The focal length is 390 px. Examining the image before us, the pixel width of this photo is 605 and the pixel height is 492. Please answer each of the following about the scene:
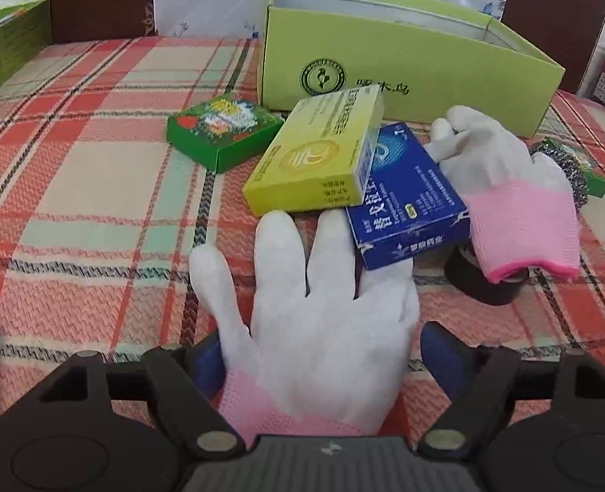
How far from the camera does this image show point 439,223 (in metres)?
0.170

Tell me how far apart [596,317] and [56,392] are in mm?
268

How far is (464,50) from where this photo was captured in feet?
0.854

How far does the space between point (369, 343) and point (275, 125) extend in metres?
0.174

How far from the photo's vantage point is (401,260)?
0.178m

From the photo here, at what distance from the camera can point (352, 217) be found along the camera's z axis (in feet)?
0.618

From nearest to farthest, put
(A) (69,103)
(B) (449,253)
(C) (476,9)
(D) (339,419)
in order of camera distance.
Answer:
(D) (339,419) < (B) (449,253) < (A) (69,103) < (C) (476,9)

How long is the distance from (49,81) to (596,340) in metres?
0.514

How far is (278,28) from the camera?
0.799 ft

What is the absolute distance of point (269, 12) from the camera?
234 millimetres

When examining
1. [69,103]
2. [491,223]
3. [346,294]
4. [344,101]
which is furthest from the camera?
[69,103]

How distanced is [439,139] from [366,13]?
22.3 centimetres

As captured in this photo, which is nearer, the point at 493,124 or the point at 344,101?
the point at 493,124

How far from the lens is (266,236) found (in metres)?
0.184

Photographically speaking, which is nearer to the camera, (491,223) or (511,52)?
(491,223)

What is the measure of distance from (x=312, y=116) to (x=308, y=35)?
0.208 feet

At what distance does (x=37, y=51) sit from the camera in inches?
14.81

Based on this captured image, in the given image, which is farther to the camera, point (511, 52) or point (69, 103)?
point (69, 103)

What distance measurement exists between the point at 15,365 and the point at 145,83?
0.272m

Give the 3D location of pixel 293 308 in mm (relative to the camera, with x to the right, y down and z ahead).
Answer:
(-3, 24, 146)

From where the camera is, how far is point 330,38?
0.827ft

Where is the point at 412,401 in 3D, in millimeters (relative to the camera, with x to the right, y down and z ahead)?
(45, 66, 149)

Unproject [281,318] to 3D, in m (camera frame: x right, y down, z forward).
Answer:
(-0.008, 0.027, 0.142)
